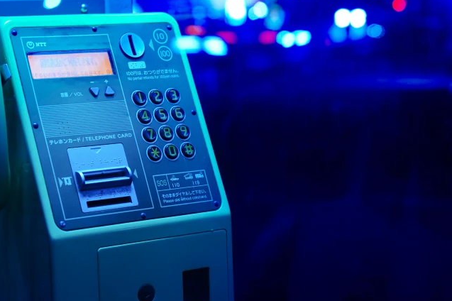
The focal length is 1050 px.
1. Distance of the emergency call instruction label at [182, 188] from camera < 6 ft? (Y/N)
Y
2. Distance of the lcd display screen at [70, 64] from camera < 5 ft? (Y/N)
Y
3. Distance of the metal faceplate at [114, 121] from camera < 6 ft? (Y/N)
Y
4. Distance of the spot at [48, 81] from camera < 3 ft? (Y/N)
N
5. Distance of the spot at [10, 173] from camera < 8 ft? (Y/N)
Y
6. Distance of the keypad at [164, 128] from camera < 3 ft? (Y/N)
N
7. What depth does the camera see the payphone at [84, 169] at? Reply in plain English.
The camera's distance to the payphone at [84, 169] comes out to 3.8 ft.
